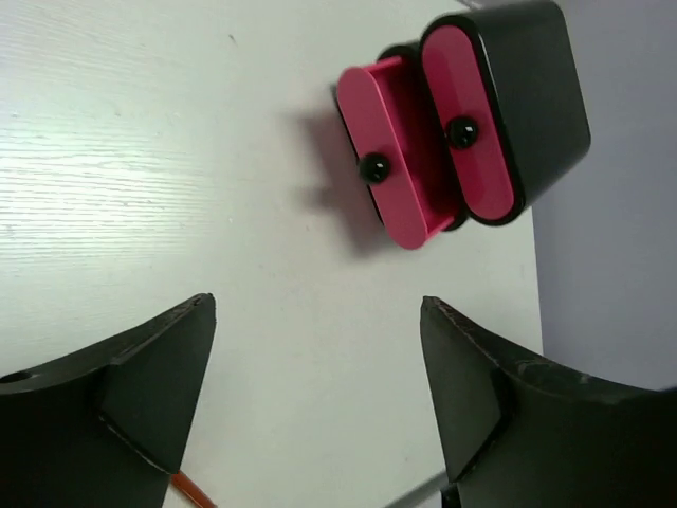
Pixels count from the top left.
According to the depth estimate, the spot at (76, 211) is 31.6 cm from the camera.
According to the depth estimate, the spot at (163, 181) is 35.7 cm from the camera.
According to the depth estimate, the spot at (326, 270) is 46.3 cm from the camera.
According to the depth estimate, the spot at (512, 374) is 7.8 cm from the camera.
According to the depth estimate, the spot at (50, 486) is 6.8 cm from the camera.
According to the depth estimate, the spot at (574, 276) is 76.3 cm from the camera.
